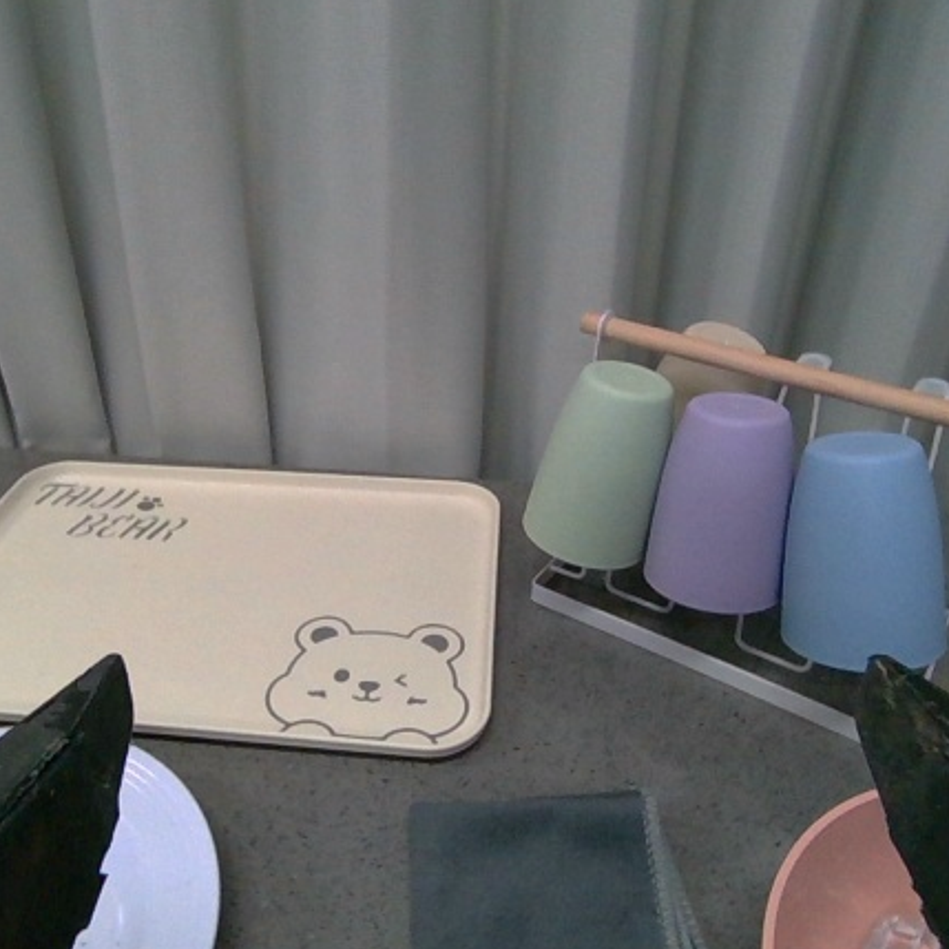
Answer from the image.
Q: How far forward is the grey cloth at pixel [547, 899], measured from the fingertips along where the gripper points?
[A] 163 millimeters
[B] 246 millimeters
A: A
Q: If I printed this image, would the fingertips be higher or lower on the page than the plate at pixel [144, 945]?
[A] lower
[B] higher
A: B
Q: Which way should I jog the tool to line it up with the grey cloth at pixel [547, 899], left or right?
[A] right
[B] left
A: A
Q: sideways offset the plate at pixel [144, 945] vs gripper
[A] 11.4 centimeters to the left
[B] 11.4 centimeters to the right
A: A
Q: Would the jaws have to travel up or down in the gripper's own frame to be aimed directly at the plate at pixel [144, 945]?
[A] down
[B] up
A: A
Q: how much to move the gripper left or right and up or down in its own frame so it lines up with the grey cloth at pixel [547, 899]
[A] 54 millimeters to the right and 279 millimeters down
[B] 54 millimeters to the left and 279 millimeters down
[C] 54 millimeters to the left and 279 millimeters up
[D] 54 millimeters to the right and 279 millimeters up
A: A
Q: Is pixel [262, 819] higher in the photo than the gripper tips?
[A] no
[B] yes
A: A
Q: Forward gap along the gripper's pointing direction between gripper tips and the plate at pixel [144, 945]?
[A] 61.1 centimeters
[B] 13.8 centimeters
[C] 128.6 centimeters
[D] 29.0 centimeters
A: B
